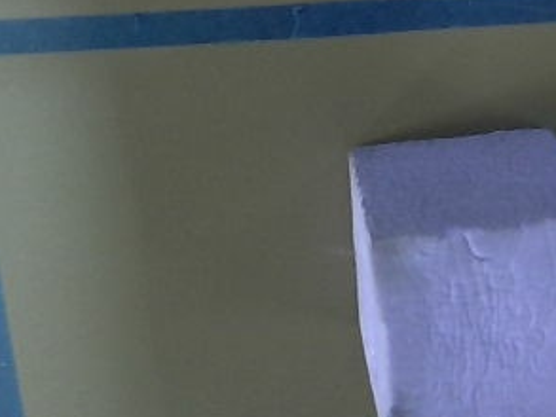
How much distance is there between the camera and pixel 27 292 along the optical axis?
0.273 m

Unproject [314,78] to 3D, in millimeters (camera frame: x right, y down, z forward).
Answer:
(10, -36, 244)

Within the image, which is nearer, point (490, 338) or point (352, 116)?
point (490, 338)

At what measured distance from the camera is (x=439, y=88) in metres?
0.245

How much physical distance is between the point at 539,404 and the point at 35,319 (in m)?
0.151

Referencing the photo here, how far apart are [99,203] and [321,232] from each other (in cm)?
6.6

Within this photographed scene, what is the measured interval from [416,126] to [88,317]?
11.7 cm

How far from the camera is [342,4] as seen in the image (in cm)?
23.5

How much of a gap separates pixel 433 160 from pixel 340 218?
38 millimetres

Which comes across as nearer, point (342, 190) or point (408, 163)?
point (408, 163)

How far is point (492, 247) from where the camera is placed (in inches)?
7.95

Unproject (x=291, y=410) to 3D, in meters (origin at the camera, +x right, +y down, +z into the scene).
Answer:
(0.004, 0.065, 0.294)

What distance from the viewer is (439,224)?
205 millimetres

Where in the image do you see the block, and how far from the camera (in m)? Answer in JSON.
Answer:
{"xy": [484, 290], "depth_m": 0.207}

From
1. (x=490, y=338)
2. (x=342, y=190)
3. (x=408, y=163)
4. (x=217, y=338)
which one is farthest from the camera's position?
(x=217, y=338)

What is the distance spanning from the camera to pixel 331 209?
262 mm

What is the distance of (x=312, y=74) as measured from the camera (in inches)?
9.57

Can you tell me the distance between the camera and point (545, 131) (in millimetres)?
248
